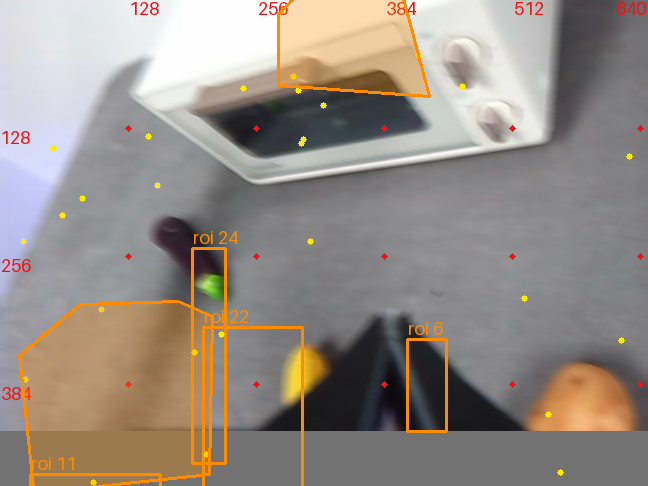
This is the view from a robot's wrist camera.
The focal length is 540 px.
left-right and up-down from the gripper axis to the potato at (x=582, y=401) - 0.122 m right, 0.164 m down
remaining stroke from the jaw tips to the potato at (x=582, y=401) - 0.171 m
